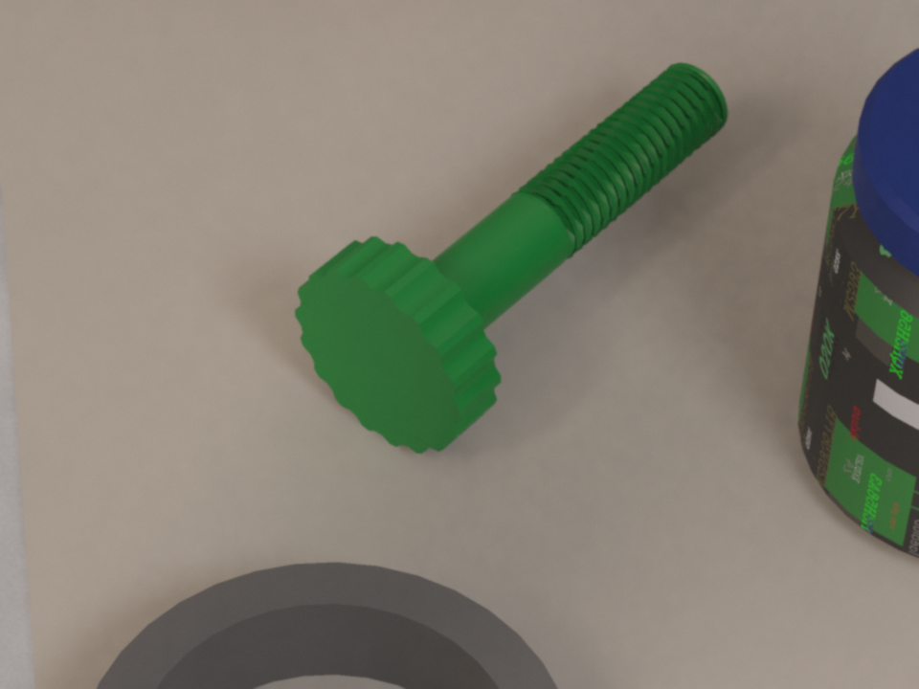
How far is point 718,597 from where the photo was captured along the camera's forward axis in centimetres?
68.0

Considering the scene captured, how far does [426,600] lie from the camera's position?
647 mm

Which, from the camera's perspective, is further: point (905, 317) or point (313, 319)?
point (313, 319)

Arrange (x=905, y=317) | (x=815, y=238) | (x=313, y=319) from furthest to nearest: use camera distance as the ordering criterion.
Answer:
(x=815, y=238) > (x=313, y=319) > (x=905, y=317)

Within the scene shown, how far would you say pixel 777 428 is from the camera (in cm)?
71.3

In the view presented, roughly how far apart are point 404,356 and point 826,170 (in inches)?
5.57

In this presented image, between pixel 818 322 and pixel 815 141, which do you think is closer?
pixel 818 322

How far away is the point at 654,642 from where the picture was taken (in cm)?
67.1

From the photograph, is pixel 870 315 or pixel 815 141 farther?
pixel 815 141

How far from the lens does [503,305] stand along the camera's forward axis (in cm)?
70.4

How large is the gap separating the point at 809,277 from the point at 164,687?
0.199 metres

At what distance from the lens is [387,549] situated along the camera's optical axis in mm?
687

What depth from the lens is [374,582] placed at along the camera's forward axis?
0.650 meters

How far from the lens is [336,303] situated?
688 mm

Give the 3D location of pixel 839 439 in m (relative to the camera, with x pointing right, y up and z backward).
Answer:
(0.081, -0.020, -0.678)

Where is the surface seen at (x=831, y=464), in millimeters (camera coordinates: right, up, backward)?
(80, -26, -685)

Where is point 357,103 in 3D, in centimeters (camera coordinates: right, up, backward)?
(-2.5, 5.9, -78.3)

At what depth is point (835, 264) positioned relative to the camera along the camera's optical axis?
656 millimetres

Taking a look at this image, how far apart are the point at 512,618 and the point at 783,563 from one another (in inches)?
2.40

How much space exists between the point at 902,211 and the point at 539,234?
0.107 m

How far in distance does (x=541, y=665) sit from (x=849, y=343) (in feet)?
0.308

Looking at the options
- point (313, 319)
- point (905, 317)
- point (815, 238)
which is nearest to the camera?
point (905, 317)

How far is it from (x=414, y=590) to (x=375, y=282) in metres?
0.070
